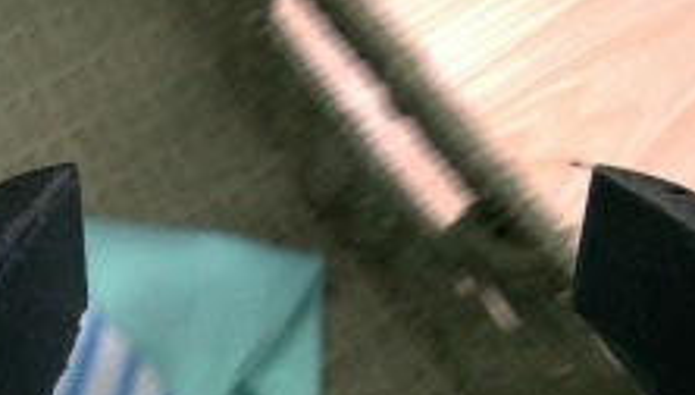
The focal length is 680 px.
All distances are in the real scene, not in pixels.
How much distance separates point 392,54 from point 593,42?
193 mm

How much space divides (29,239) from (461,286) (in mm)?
134

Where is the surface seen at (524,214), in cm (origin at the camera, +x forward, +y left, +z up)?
(14.4, -3.5, -0.3)

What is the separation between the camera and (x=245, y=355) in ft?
0.703

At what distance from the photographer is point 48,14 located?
266 millimetres

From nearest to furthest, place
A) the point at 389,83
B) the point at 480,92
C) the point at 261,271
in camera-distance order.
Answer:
the point at 389,83 < the point at 261,271 < the point at 480,92

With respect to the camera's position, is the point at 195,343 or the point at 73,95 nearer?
the point at 195,343

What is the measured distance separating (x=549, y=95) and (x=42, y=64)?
21.1 centimetres

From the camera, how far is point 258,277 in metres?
0.227

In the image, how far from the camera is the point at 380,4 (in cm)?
30.0

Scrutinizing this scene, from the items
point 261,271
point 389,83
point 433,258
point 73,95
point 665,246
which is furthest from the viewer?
point 73,95

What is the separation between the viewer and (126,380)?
0.195m

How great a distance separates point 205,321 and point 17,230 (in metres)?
0.144

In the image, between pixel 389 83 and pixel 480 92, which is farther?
pixel 480 92

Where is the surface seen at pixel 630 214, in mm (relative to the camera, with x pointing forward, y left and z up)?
(93, -36, -2)

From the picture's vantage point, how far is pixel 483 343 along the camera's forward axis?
20.2 cm

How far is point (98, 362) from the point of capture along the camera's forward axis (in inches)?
7.64

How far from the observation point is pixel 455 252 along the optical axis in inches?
7.07

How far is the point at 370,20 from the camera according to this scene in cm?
15.2

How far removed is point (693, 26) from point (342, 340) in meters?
0.221

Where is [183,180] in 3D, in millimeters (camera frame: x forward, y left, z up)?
(251, 62, 6)

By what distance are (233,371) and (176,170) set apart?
0.081 metres

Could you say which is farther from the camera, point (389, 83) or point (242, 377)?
point (242, 377)
